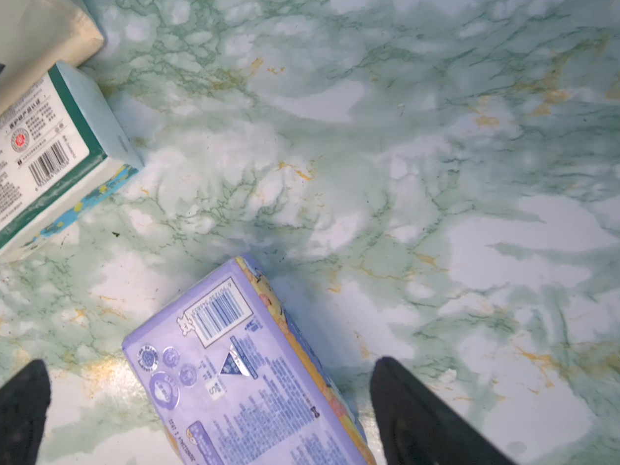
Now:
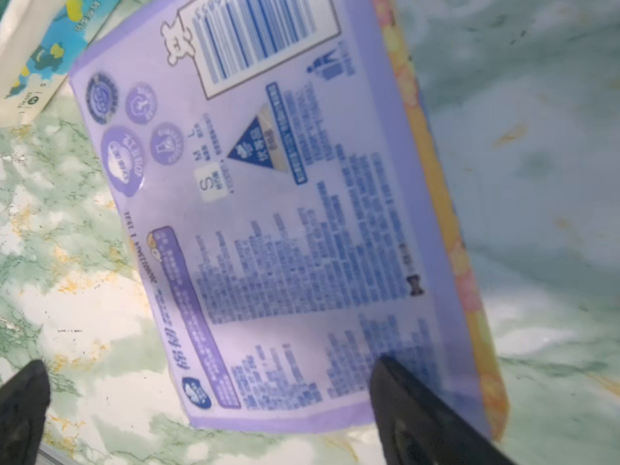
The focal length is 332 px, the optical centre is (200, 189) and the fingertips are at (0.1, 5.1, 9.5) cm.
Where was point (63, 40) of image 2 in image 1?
[65, 219]
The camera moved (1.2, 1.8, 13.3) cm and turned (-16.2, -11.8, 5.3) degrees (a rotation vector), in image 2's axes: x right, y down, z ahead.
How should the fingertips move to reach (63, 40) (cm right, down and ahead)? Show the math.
Match in image 1: (65, 219)
Lens distortion: small, but non-square pixels can throw off triangulation
Estimated depth ≈ 16.4 cm
Right of the camera ≈ -6.8 cm
Down from the camera ≈ -6.9 cm
Offset = (right, down, depth) - fingertips = (-6.8, -6.9, 16.4) - (0.1, 5.1, 9.5) = (-6.9, -12.0, 6.9) cm
Between the fingers? no
